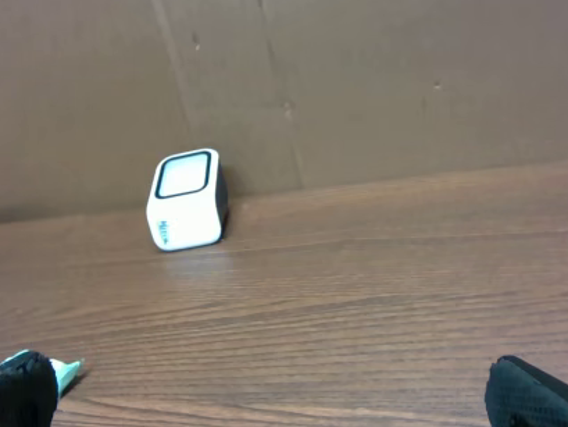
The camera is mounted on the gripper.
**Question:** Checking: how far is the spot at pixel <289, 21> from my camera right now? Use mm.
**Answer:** 559 mm

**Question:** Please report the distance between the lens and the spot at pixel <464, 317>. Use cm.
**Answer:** 35.8 cm

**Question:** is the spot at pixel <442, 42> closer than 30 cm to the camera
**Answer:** No

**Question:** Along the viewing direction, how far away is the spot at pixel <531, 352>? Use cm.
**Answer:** 31.5 cm

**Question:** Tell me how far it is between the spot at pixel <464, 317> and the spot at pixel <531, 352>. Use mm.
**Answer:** 54 mm

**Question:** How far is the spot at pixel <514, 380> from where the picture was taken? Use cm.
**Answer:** 8.6 cm

